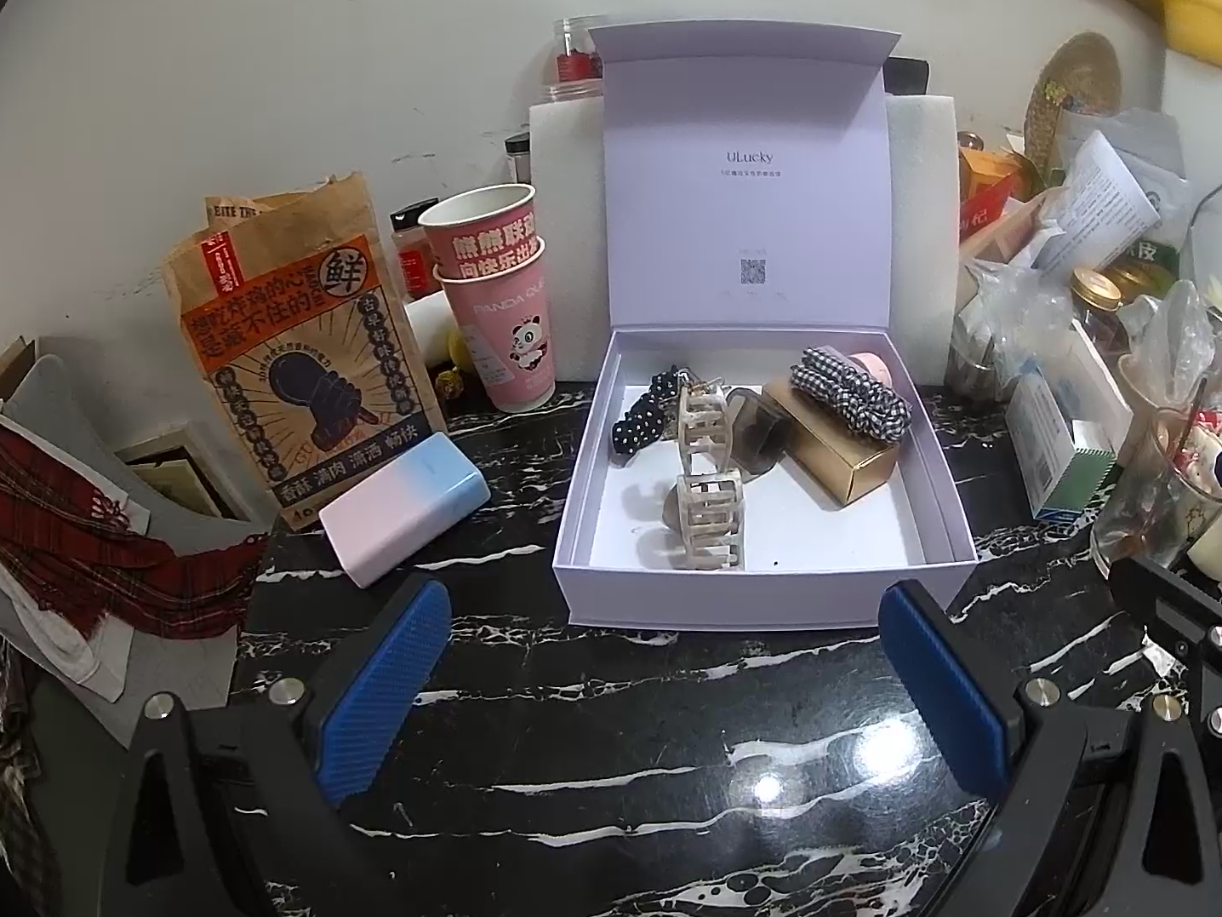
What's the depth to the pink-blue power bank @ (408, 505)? Close to 32.4 centimeters.
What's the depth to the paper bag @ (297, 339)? Close to 28.3 centimeters.
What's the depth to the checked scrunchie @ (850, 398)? Close to 32.5 centimeters.
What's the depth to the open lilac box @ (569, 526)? Close to 28.2 centimeters.
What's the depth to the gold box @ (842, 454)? Close to 32.2 centimeters.
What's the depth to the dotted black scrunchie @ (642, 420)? Close to 37.9 centimeters.
